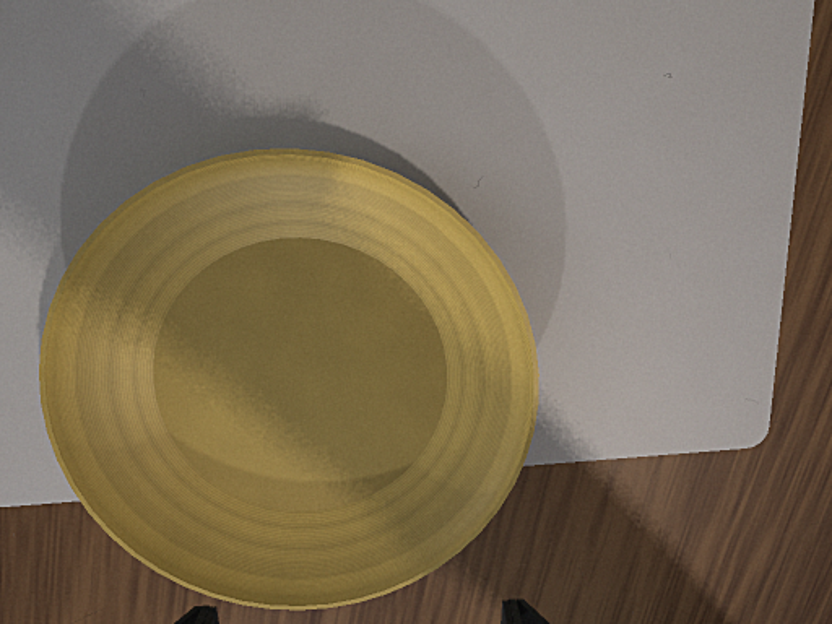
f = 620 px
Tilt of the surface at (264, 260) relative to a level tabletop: 0°
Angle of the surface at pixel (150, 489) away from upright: 60°
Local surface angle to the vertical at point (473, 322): 61°
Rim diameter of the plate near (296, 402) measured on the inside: 198 mm
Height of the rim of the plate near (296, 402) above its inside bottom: 23 mm
